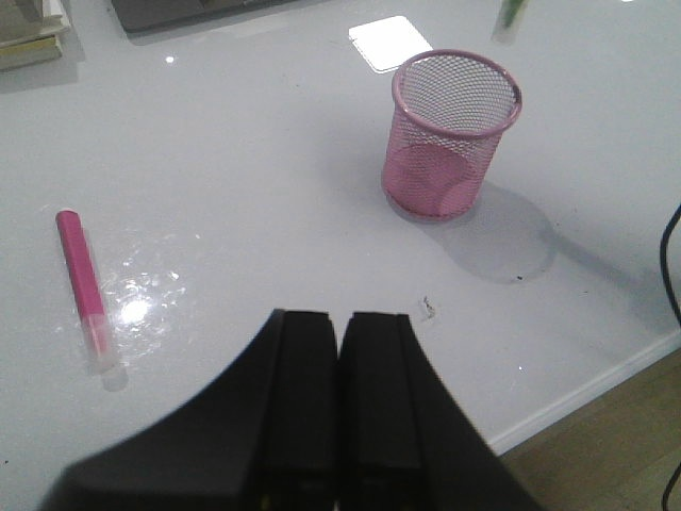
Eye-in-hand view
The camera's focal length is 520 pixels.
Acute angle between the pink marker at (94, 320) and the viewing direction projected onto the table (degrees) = 29 deg
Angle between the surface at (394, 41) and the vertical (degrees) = 90 deg
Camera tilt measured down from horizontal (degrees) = 58 deg
